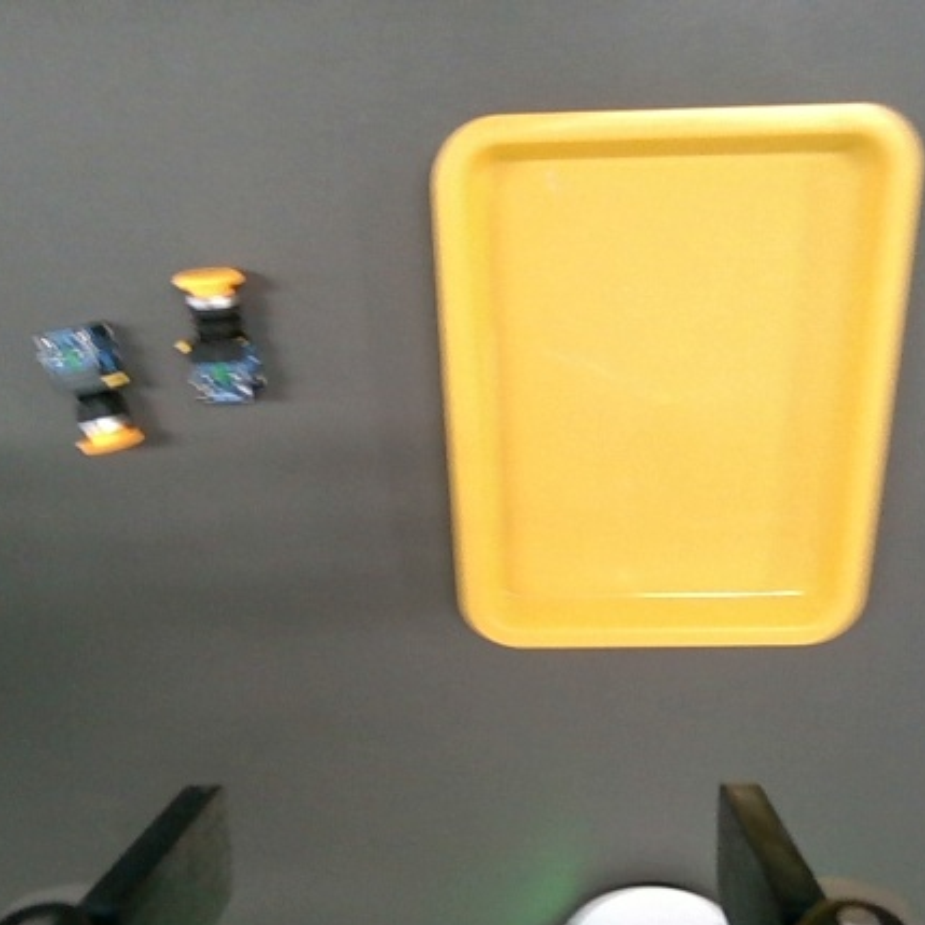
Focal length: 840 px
In the actual world, the yellow-capped buttons near (89,384) are how far from the yellow tray near (675,130) (inches)?
Answer:
about 15.3in
is the yellow tray over 7in wide
Answer:
yes
